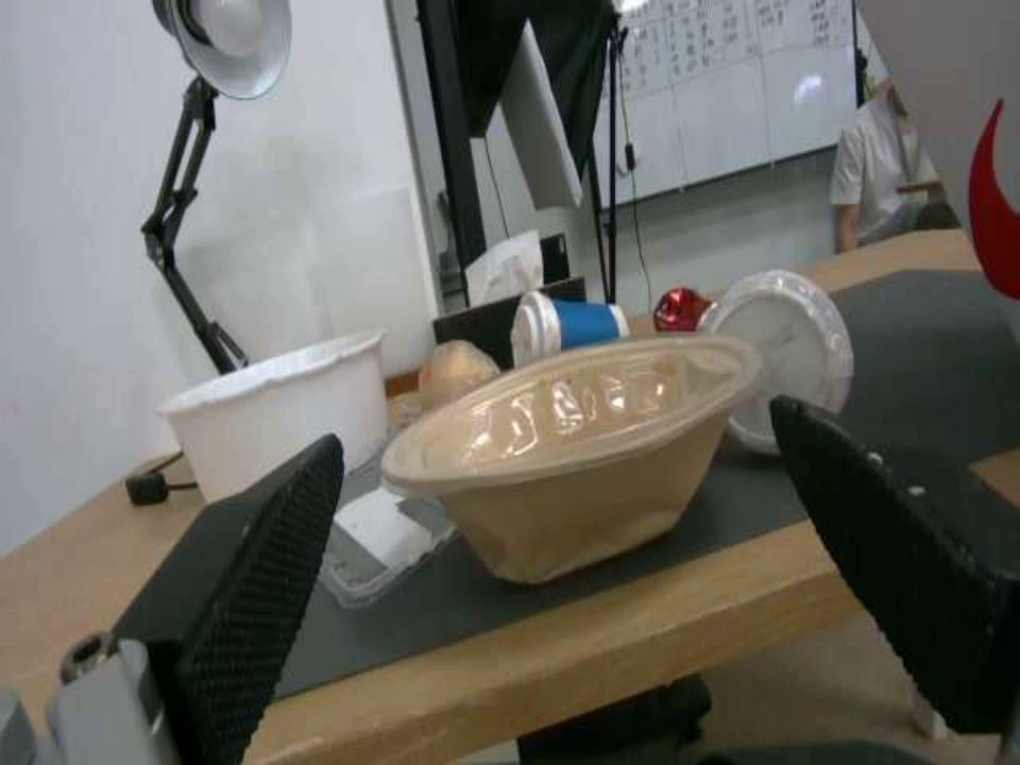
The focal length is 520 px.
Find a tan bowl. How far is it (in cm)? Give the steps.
Position in the image: (575, 458)
Endpoints: (447, 508), (752, 390)
Size in the image = √((752 - 447)² + (508 - 390)²) = 327 px
Physical size ≈ 14.4 cm
Distance from the camera = focal length × physical size / size in the image = 520 × 14.4 / 327 = 22.9 cm
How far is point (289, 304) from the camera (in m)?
0.806
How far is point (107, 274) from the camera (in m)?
0.768
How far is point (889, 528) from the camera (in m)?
0.084
